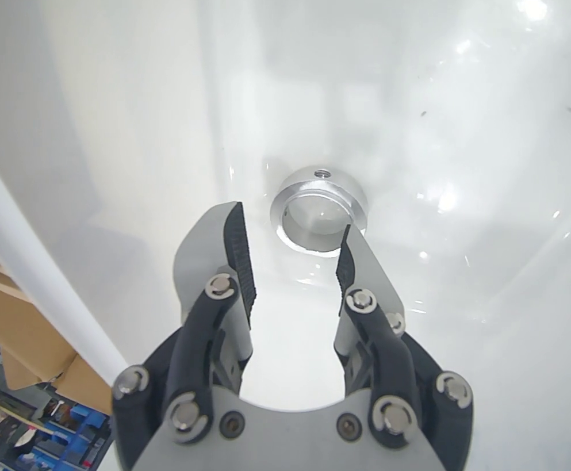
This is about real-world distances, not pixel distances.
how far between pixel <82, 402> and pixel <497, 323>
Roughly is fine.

0.52 metres

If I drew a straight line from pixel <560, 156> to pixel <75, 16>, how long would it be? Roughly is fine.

0.22 metres

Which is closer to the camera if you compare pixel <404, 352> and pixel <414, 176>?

Pixel <404, 352>

